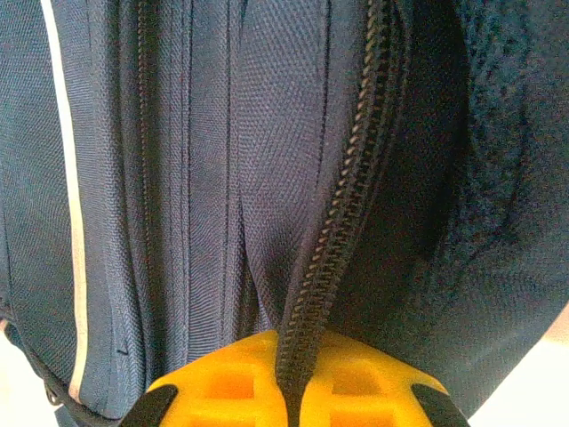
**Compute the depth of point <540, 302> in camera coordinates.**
From the viewpoint of this photo, point <540, 302> is 79 millimeters away.

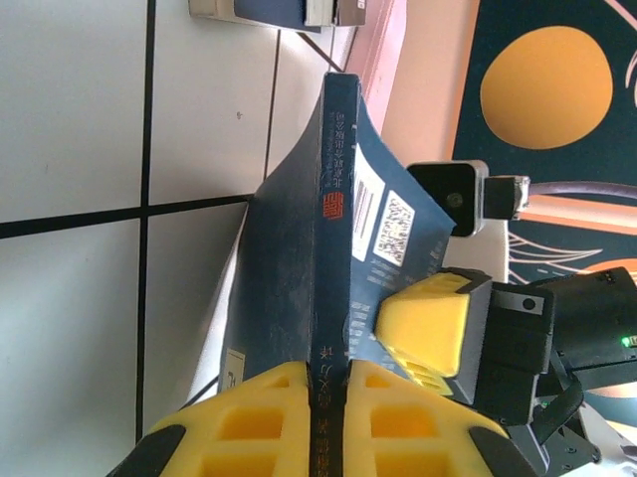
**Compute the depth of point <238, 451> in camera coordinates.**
From the viewpoint of this photo, point <238, 451> is 59 millimeters away.

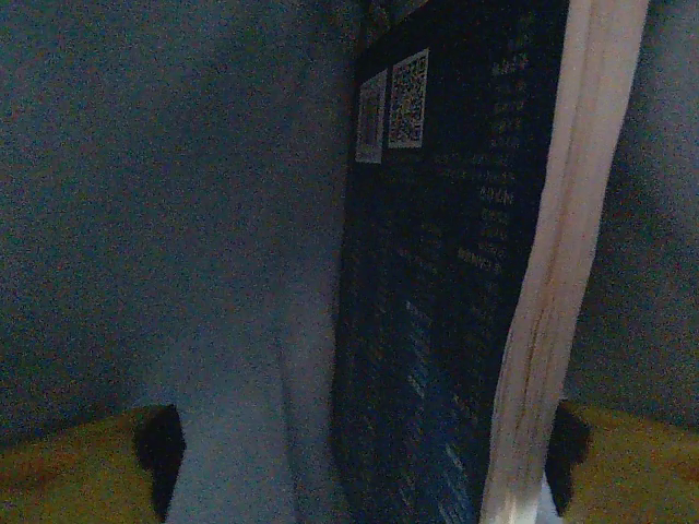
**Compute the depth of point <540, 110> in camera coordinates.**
From the viewpoint of this photo, point <540, 110> is 68 millimeters away.

